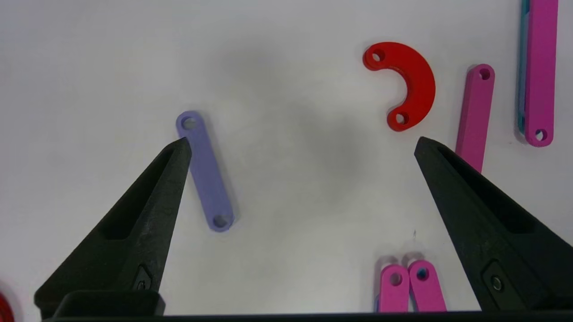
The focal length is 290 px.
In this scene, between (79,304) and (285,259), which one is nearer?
(79,304)

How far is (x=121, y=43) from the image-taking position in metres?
0.213

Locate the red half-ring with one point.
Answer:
(422, 82)

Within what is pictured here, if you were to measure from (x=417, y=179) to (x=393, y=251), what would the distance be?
0.057 metres

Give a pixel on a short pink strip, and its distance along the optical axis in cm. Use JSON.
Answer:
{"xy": [474, 116], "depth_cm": 21.8}

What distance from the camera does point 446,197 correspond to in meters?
0.098

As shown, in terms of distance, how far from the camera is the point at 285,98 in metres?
0.217

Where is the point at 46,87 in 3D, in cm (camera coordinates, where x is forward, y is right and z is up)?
(20.7, -17.2, 5.2)

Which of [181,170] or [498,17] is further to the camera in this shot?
[498,17]

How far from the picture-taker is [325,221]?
0.690 ft

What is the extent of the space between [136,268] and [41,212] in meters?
0.182

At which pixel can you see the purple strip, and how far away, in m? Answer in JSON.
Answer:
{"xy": [205, 171], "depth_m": 0.201}

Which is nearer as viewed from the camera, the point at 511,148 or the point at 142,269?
the point at 142,269

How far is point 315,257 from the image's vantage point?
208mm

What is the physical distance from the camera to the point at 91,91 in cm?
20.9

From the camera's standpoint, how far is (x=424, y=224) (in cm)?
21.5

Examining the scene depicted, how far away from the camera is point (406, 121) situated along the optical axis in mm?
217

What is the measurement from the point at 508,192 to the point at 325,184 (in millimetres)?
143

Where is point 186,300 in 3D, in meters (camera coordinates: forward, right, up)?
(0.200, -0.068, -0.099)

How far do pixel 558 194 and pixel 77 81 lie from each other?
0.375 metres
